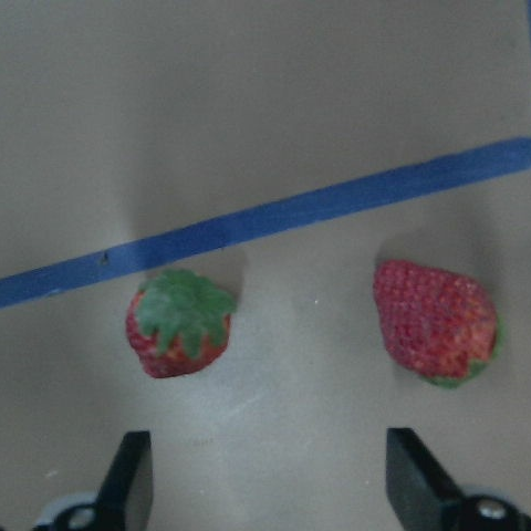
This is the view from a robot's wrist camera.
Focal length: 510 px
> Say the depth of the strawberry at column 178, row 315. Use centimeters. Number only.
14.2
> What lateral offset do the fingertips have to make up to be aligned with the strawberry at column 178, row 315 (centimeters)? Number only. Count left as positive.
2.6
